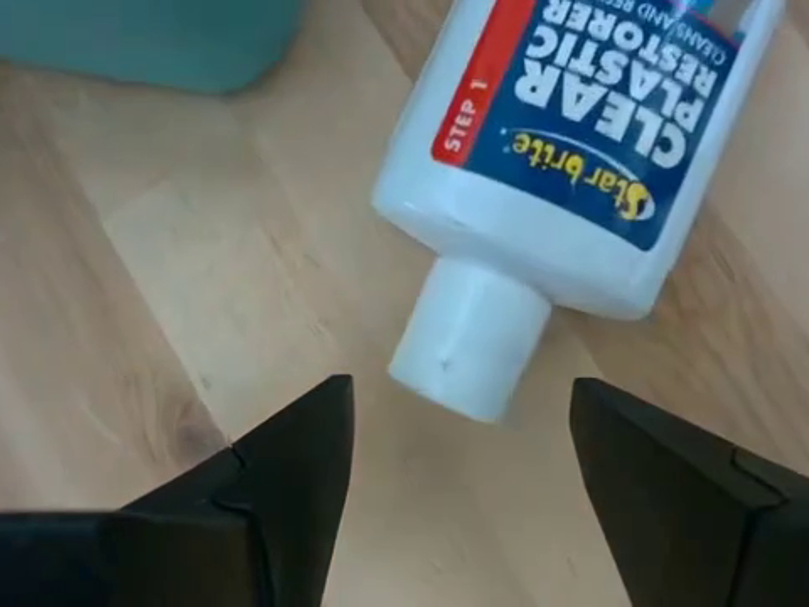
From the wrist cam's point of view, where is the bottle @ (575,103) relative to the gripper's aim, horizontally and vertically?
right by 1.9 cm; up by 5.7 cm
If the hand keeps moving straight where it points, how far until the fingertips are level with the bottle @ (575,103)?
approx. 1.3 cm
